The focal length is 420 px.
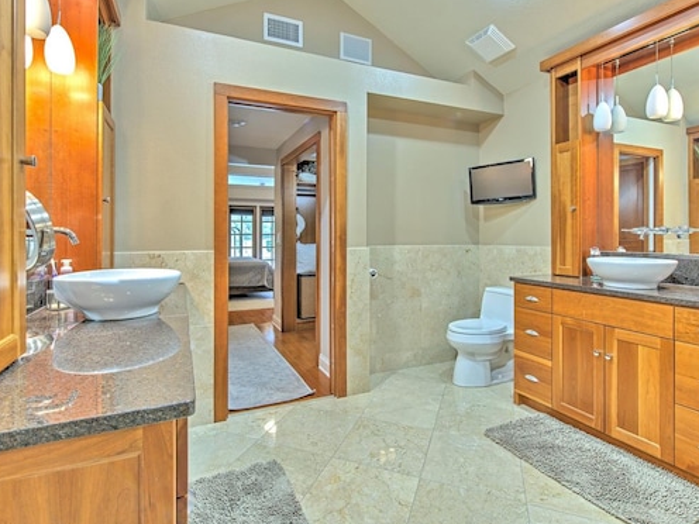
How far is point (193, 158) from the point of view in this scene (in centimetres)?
252

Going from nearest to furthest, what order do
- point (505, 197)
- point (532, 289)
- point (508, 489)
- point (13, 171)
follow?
point (13, 171) < point (508, 489) < point (532, 289) < point (505, 197)

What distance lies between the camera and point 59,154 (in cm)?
184

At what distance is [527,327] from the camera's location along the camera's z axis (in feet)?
9.13

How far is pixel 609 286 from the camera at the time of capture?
2389mm

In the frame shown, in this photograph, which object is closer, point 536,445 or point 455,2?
point 536,445

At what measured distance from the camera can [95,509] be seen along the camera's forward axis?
2.29 ft

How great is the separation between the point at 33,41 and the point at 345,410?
2.59m

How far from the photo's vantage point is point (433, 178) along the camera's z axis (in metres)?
3.68

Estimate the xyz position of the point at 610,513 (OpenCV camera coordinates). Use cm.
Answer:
(106, 102, 176)

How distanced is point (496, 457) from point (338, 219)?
5.64 ft

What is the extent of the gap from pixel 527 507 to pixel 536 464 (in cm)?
37

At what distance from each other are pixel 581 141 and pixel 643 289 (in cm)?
115

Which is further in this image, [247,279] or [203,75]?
[247,279]

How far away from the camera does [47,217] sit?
128 cm

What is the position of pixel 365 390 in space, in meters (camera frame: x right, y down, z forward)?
(0.12, 0.94, 3.10)

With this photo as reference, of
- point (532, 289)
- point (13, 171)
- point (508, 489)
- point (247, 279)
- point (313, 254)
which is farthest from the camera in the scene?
point (247, 279)

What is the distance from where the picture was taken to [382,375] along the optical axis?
345 cm

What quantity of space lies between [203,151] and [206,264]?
0.70 meters

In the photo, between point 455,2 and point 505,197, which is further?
point 505,197

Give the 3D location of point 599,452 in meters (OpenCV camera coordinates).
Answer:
(1.28, 0.98, 2.21)

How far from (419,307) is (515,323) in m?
0.93

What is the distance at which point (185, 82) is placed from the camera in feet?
8.14
